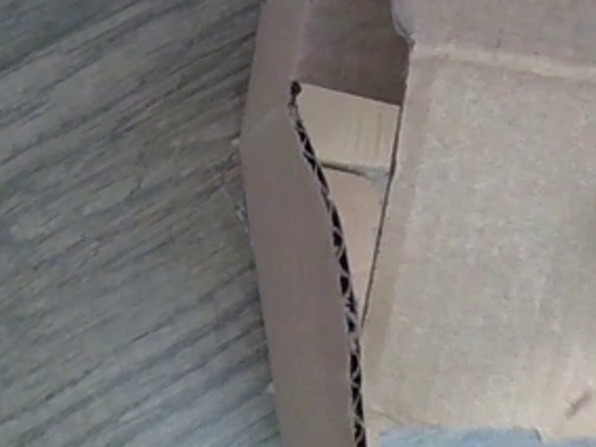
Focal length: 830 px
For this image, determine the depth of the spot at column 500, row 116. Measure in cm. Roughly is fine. 9 cm.
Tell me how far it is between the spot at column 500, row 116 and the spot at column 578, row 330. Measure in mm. 30 mm.
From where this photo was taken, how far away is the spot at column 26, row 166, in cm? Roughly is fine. 29 cm.
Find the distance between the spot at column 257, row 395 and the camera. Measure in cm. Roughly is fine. 30 cm.
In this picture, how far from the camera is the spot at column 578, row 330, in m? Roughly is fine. 0.10 m.
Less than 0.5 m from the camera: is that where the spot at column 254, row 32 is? Yes.
